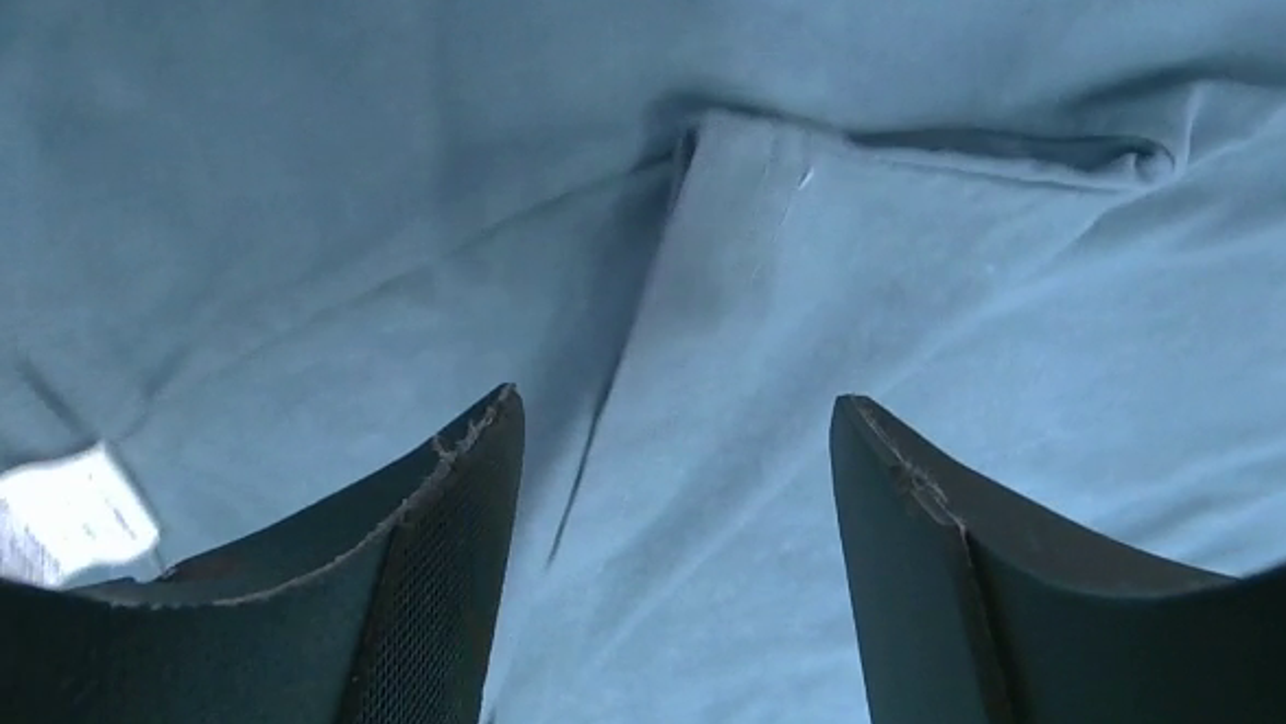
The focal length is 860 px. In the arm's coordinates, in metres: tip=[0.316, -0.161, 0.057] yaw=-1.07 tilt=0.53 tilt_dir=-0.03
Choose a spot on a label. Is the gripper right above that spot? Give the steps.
Label: at (66, 517)
Where the gripper would land: (626, 304)
Gap right in the image ≈ -0.114 m
Gap up in the image ≈ -0.030 m
Image right, in the arm's axes = (cos(yaw), sin(yaw)) = (cos(-1.07), sin(-1.07)) = (0.480, -0.877)
Image up, in the arm's axes = (-sin(yaw), cos(yaw)) = (0.877, 0.480)
Move = gap right × image right + gap up × image up = -0.114 × (0.480, -0.877) + (-0.030) × (0.877, 0.480) = (-0.081, 0.086) m
New position = tip + move = (0.316, -0.161) + (-0.081, 0.086) = (0.235, -0.075) m
Length of the move = √((-0.081)² + 0.086²) = 0.118 m
Lined up (within 0.02 m)? 0.118 ≥ 0.02, so no
